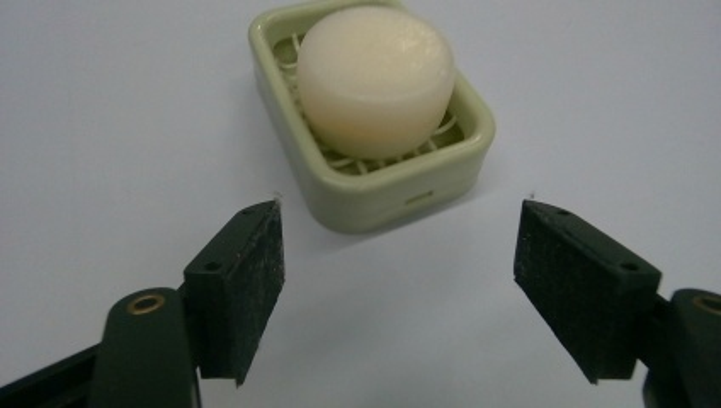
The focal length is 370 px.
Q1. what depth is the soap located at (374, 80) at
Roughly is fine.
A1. 14 centimeters.

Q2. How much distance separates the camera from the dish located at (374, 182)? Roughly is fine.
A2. Somewhere near 14 centimeters.

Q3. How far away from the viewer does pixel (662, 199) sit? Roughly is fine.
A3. It's roughly 18 centimeters from the lens.

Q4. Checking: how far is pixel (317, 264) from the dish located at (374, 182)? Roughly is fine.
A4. They're about 4 centimeters apart.

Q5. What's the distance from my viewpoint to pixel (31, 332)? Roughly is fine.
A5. It's roughly 14 centimeters from the lens.

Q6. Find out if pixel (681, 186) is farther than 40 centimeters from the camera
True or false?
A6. False.

